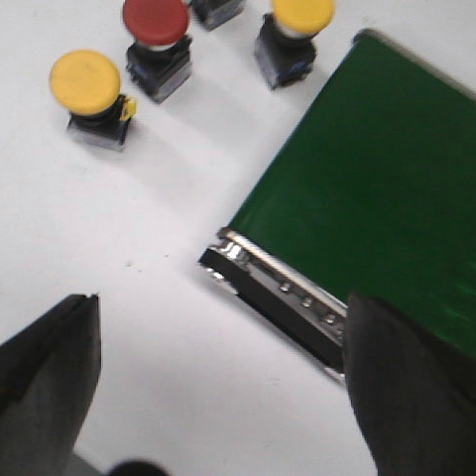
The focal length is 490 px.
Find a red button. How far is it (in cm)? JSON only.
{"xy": [158, 22], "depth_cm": 27.6}
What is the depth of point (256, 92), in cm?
35.4
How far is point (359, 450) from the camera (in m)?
0.305
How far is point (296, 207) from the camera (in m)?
0.263
